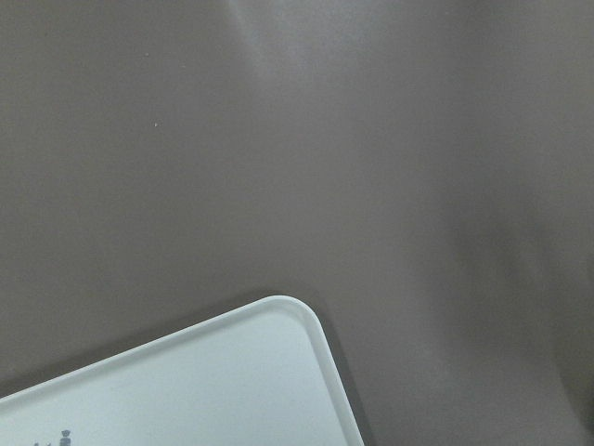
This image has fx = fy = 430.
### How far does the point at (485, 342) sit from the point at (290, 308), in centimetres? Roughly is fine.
17 centimetres

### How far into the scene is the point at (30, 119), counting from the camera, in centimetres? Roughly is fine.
32 centimetres

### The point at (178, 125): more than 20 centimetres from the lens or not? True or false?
true

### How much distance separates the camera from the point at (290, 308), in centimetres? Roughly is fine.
33 centimetres

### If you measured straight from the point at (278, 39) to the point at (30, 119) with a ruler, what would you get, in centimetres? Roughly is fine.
20 centimetres

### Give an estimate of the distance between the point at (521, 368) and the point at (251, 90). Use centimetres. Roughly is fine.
33 centimetres

